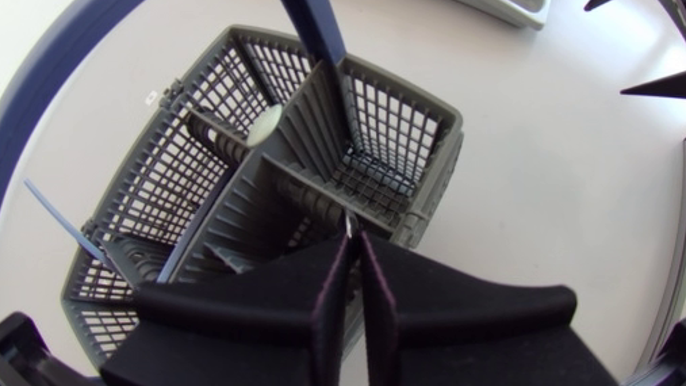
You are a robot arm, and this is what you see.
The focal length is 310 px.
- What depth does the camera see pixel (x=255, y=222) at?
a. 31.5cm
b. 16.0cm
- b. 16.0cm
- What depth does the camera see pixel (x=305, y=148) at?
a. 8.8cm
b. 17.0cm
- b. 17.0cm
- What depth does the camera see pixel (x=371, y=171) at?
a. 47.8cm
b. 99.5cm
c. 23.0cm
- c. 23.0cm
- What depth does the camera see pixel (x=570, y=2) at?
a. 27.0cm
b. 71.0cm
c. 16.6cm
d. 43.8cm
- a. 27.0cm
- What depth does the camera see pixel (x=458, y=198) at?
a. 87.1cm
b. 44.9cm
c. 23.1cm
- c. 23.1cm
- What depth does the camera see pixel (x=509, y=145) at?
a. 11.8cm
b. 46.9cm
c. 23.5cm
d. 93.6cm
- c. 23.5cm
